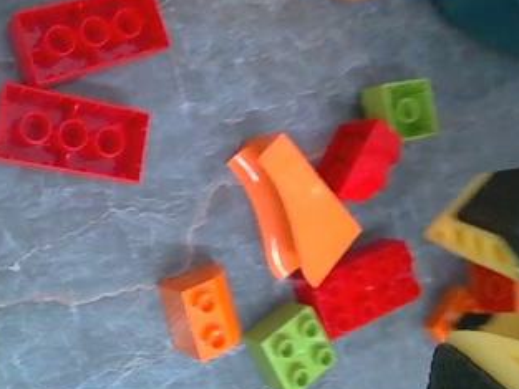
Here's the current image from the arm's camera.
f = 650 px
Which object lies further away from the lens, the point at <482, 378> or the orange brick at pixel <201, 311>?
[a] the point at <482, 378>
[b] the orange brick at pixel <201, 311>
b
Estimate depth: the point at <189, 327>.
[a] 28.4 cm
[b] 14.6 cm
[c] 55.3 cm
a
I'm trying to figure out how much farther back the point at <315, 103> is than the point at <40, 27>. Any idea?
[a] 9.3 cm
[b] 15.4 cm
a
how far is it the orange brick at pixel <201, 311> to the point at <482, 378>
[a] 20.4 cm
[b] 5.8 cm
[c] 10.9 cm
a
